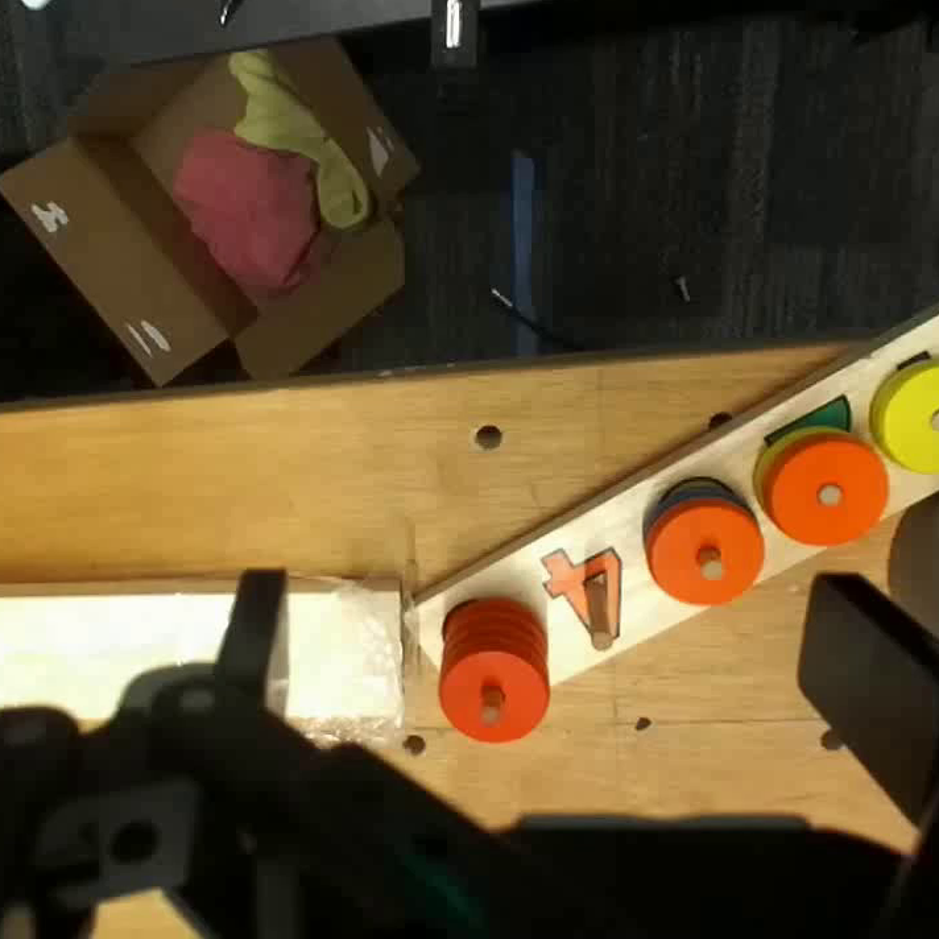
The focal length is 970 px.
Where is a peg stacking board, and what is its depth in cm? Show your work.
Pixel: (828, 459)
Edge pixels: (683, 448), (755, 581)
Apparent span = sqrt((755 - 683)^2 + (581 - 448)^2) = 151 px
Real span ≈ 4.9 cm
Depth = focal length * real span / apparent span = 970 * 4.9 / 151 = 31.5 cm
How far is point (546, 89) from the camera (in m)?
1.145
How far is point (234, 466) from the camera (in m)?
0.366
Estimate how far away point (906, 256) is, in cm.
113.8
